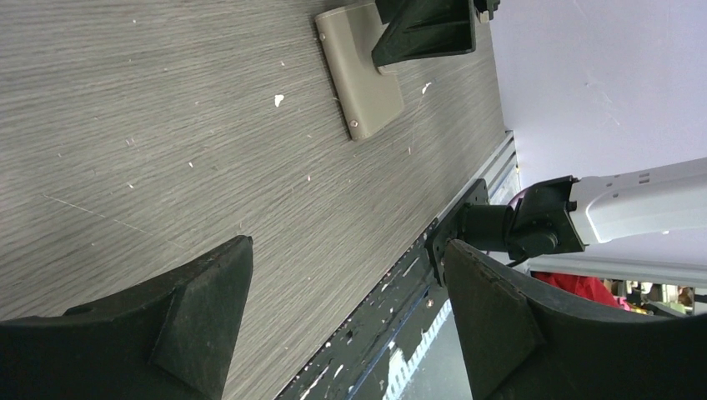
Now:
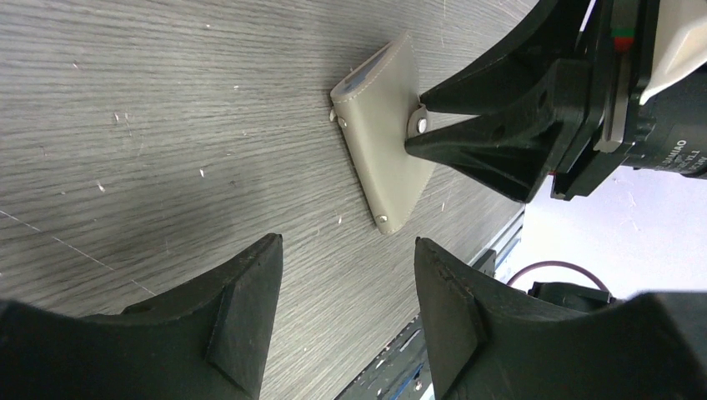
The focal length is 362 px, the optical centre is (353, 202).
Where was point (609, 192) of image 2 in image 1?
[584, 96]
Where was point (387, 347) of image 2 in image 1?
[388, 273]
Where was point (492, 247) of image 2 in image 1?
[482, 176]
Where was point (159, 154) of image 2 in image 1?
[159, 158]
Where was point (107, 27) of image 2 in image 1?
[105, 89]
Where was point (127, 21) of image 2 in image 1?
[115, 81]
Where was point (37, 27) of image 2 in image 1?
[70, 101]
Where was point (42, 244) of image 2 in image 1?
[108, 224]
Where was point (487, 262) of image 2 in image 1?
[477, 189]
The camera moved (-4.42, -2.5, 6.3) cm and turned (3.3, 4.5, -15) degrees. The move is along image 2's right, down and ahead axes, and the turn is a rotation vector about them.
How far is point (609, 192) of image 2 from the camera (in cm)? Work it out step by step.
Match in image 1: (584, 96)
Lens distortion: small
Without the rotation = (584, 96) rotated by (-3.3, -4.5, 15) degrees = (559, 178)
Disparity in x = 559 - 609 = -50 px
Pixels from centre = 559 - 353 = 206 px
Depth = (focal length * move right - pixels from centre * move ahead) / disparity = (362 * (-4.42) - 206 * 6.3) / (-50) = (-1600.04 - 1297.8) / (-50) = -2897.84 / (-50) = 58.0 cm
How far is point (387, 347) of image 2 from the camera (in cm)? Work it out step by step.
Match in image 1: (388, 273)
Lens distortion: small
Without the rotation = (388, 273) rotated by (-3.3, -4.5, 15) degrees = (338, 298)
Disparity in x = 338 - 387 = -49 px
Pixels from centre = 338 - 353 = -15 px
Depth = (focal length * move right - pixels from centre * move ahead) / disparity = (362 * (-4.42) - (-15) * 6.3) / (-49) = (-1600.04 - (-94.5)) / (-49) = -1505.54 / (-49) = 30.7 cm
